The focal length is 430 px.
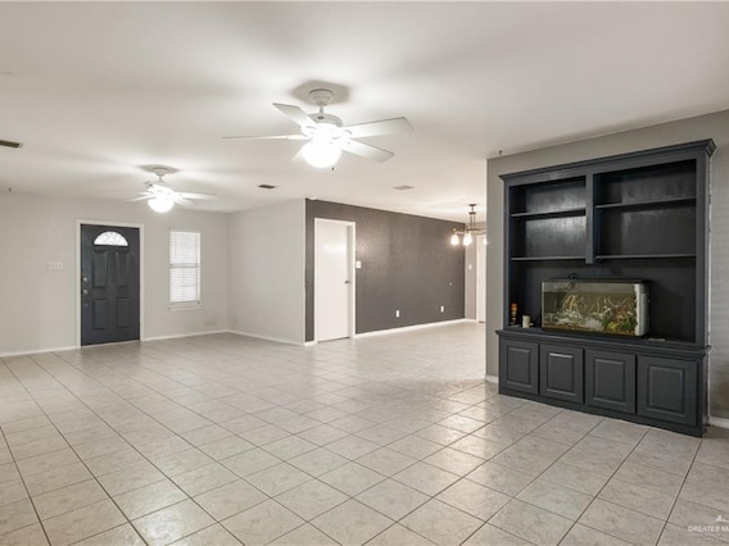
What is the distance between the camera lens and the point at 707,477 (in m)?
2.64

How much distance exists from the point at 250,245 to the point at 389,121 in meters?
5.93

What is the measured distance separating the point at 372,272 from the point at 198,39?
6.14 metres

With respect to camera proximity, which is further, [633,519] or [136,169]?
[136,169]

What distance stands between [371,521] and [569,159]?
360 centimetres

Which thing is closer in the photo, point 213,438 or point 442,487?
point 442,487

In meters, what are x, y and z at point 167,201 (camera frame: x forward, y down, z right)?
(5.10, -0.85, -2.37)

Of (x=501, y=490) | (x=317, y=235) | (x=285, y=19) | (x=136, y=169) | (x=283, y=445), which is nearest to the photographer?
(x=285, y=19)

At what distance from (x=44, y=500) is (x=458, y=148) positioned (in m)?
4.12

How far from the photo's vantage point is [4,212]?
6.09m

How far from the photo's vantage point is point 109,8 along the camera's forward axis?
194 cm

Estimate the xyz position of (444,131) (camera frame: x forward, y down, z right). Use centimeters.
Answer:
(373, -122, 69)

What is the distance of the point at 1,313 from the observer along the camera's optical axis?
6.05m

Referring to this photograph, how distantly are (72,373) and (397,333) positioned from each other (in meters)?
5.32

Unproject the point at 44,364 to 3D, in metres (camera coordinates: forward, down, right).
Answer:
(5.57, 1.22, -4.24)

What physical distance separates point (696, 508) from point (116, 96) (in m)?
4.26

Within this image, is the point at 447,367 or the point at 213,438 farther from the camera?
the point at 447,367

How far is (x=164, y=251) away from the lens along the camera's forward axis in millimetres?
7765

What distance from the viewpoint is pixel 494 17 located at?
209 centimetres

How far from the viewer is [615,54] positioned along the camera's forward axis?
248 cm

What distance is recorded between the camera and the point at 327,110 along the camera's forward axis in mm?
3233

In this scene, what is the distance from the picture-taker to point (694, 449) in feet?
10.0

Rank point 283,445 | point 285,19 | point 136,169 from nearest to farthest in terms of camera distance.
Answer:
point 285,19 → point 283,445 → point 136,169
